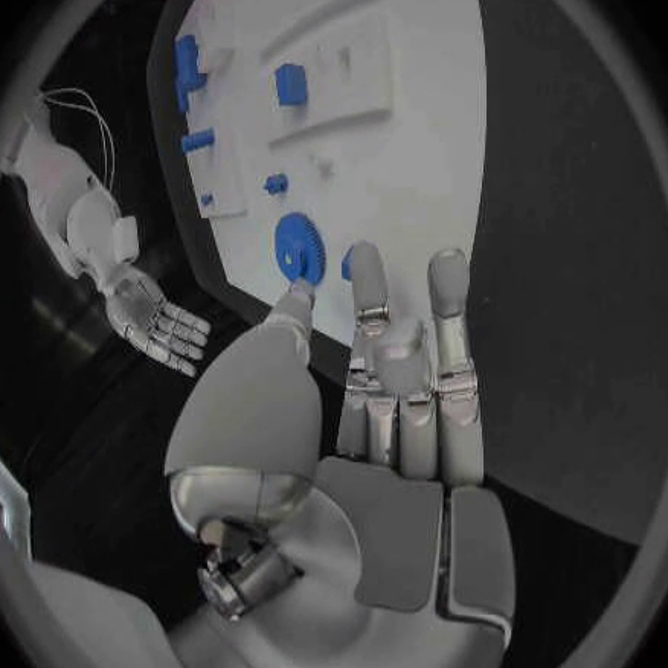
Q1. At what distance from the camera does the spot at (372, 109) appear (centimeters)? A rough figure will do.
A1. 10

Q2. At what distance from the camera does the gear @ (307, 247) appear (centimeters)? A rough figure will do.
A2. 18

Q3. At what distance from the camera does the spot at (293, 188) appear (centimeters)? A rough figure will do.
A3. 17

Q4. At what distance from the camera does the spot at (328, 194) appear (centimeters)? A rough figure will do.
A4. 15

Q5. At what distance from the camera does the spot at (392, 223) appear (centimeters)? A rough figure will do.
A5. 13

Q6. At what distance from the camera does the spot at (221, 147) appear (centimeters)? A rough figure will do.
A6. 18

